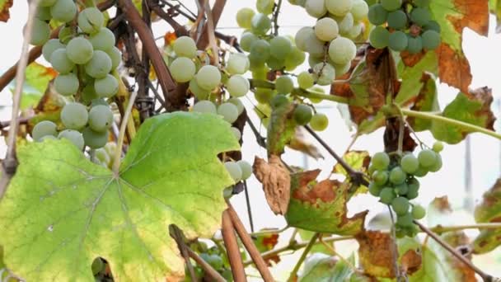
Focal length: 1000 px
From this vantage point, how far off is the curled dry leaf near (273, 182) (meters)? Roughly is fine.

~0.75 meters

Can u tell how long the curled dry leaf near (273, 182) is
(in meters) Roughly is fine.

~0.04 meters

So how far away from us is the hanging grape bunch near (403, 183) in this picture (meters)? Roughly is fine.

~0.85 meters

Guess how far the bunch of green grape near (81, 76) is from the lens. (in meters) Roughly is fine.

~0.67 meters

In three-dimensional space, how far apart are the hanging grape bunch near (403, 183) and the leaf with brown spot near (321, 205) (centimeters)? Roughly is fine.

~8 centimeters

